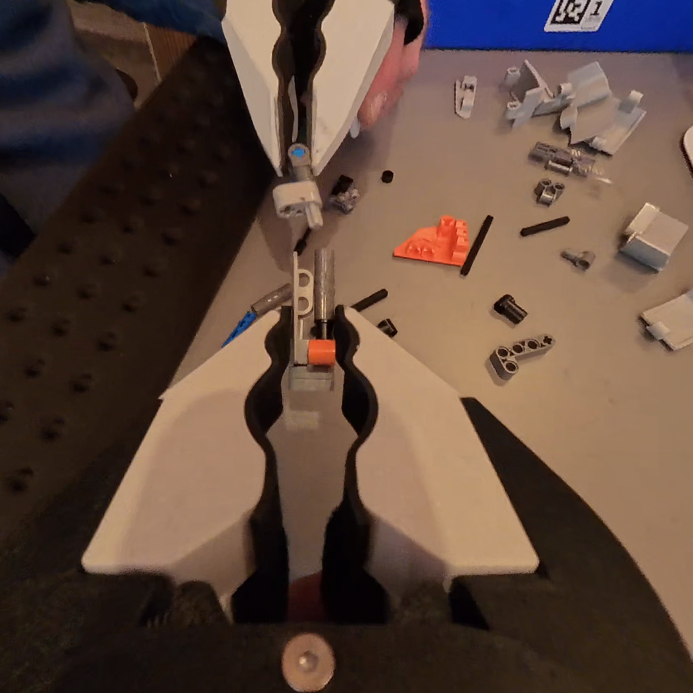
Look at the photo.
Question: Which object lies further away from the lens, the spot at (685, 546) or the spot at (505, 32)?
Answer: The spot at (505, 32)

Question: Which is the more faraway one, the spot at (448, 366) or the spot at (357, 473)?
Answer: The spot at (448, 366)

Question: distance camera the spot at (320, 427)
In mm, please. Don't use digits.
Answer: Two hundred four millimetres

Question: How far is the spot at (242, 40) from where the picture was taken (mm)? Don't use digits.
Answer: One hundred sixty-one millimetres

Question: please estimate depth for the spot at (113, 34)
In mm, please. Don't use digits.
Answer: One thousand six hundred ninety-five millimetres

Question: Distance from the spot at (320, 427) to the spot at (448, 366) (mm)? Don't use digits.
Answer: Seventy-one millimetres

